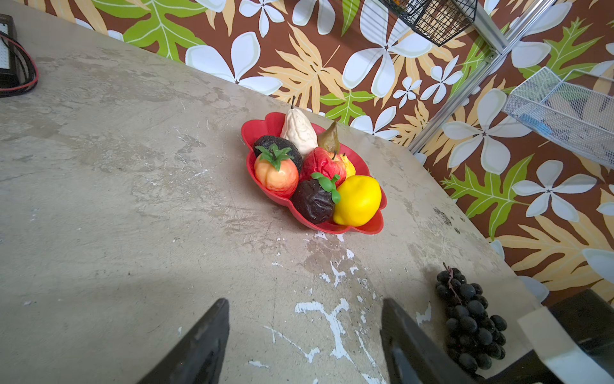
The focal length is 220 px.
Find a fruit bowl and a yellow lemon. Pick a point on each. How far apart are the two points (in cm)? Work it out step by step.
Fruit bowl: at (254, 128), depth ≈ 33.0 cm
Yellow lemon: at (359, 191), depth ≈ 30.1 cm
Offset in the image plane ≈ 17.7 cm
Depth offset = 33.0 − 30.1 = 2.9 cm
Straight-line distance = √(offset in the image plane² + depth offset²) = √(17.7² + 2.9²) = 17.9 cm
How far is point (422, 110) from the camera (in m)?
0.793
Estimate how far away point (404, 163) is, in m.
0.717
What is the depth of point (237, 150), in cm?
35.0
